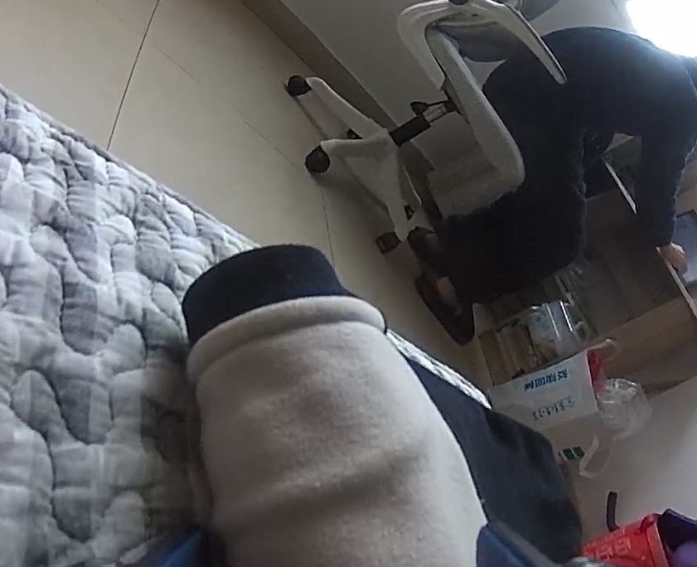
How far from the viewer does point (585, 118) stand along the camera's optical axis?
1.54 metres

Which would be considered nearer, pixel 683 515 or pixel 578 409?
pixel 683 515

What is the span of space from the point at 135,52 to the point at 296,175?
0.51 m

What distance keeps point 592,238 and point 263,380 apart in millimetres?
2385

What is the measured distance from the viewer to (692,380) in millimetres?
1832

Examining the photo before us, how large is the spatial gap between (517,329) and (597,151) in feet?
2.27

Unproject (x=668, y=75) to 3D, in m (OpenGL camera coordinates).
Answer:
(0.851, 0.597, -1.457)

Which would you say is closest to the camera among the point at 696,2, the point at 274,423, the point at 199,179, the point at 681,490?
the point at 274,423

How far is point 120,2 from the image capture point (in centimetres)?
120.3

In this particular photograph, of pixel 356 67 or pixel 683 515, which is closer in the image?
pixel 683 515

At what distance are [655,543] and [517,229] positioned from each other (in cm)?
98.4

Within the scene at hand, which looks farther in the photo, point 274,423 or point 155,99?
point 155,99

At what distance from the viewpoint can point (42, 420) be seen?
0.433ft

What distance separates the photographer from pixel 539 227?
1.76 meters

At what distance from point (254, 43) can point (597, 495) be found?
1.76 meters

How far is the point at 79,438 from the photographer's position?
139 millimetres

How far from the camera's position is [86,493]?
0.13 m

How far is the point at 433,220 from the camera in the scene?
2.33 m

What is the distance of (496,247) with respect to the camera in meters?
1.89

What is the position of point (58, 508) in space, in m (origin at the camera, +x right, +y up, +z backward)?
(-0.067, -0.049, -0.124)

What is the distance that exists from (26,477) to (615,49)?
1.72 meters

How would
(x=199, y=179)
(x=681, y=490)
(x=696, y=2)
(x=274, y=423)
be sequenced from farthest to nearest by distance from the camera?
(x=696, y=2)
(x=681, y=490)
(x=199, y=179)
(x=274, y=423)

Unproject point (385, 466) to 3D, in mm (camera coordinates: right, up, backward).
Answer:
(9, -44, -146)
